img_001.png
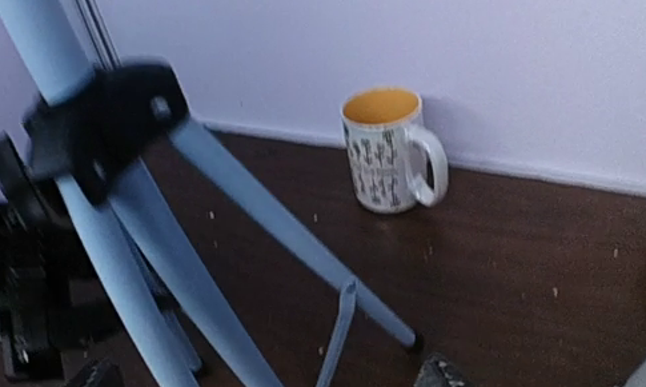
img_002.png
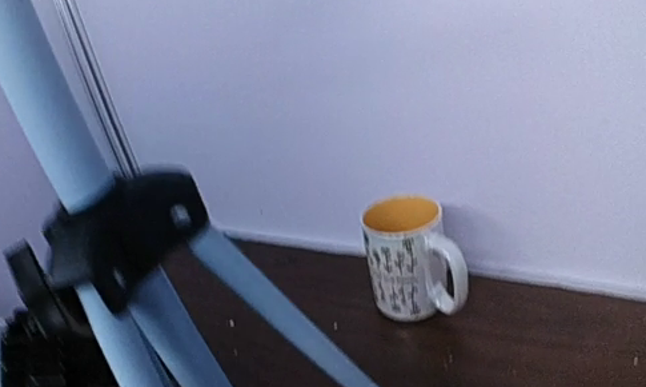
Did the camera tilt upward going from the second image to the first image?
no
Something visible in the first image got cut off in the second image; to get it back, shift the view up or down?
down
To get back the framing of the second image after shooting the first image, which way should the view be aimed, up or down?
up
